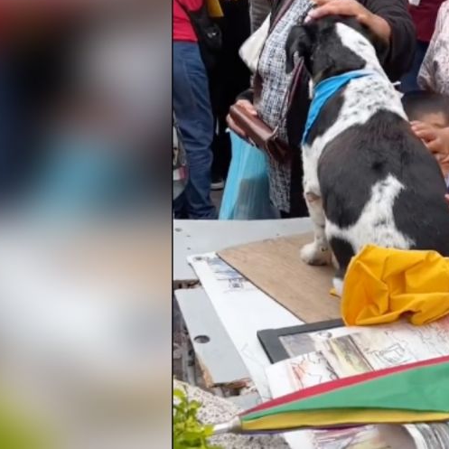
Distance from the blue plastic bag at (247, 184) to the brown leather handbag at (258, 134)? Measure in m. That's roughly 0.16 meters.
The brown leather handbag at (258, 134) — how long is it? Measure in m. 0.19 meters.
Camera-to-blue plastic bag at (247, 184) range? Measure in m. Its depth is about 3.49 meters.
